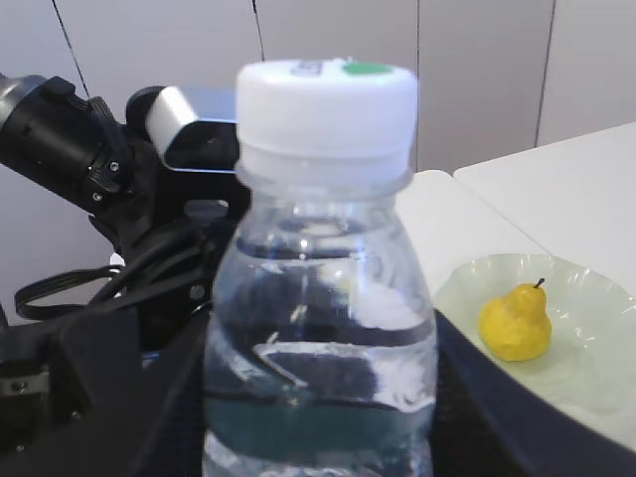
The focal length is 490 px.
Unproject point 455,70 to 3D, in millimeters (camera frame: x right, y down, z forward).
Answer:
(387, -428, 1401)

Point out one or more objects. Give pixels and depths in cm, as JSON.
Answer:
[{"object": "white cap", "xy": [328, 104], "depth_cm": 9.4}, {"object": "plate", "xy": [586, 288], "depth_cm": 59.5}]

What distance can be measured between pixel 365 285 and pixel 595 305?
58.1 cm

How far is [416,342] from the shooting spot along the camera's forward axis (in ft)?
0.342

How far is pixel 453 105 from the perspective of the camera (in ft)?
4.800

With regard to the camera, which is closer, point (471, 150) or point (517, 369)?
point (517, 369)

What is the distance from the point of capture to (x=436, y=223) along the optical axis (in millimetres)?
815

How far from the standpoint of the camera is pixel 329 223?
0.105 metres

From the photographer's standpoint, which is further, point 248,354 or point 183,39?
point 183,39

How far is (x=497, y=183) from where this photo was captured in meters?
0.915

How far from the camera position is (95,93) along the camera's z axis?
1.003 m

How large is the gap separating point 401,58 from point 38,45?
852 mm

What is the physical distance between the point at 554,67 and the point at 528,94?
10.3 centimetres

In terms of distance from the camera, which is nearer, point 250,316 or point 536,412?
point 536,412

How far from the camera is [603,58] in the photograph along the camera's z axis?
1298 mm

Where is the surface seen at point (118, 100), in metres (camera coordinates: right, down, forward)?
(-0.419, -0.248, 1.023)

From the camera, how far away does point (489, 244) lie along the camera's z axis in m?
0.749
